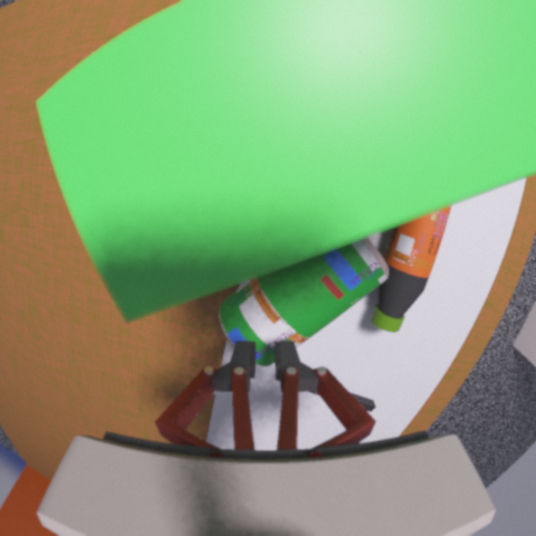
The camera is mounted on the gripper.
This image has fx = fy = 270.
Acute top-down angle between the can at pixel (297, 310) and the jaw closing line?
42 degrees
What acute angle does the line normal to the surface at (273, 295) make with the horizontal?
50 degrees
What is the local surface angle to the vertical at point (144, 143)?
90 degrees
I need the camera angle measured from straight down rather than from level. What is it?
19 degrees
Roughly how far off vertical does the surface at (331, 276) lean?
75 degrees
